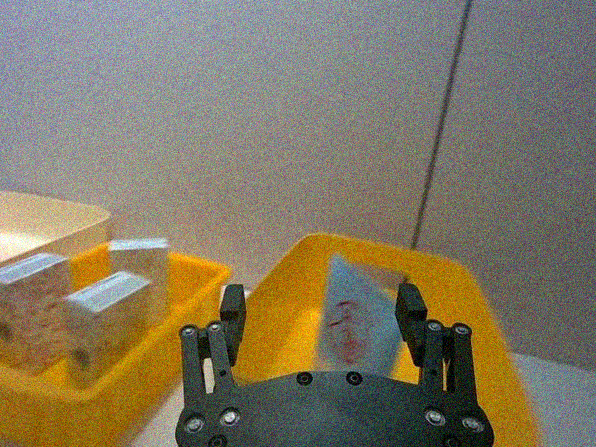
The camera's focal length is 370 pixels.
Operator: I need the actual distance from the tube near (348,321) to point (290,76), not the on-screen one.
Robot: Just about 33.8 cm.
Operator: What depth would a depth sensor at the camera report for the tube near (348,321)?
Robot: Close to 22.7 cm.
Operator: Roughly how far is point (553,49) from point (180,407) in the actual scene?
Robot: About 52.1 cm.
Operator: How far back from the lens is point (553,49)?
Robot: 38.5 cm, roughly.
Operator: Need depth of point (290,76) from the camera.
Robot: Its depth is about 45.7 cm.
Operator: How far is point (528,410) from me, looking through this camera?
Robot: About 21.8 cm from the camera.
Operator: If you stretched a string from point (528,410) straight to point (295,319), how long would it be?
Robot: They're about 29.2 cm apart.
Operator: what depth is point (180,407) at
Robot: 33.2 cm or so.
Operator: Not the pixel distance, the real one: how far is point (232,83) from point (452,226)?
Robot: 33.7 cm or so.
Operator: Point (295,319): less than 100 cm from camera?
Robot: Yes
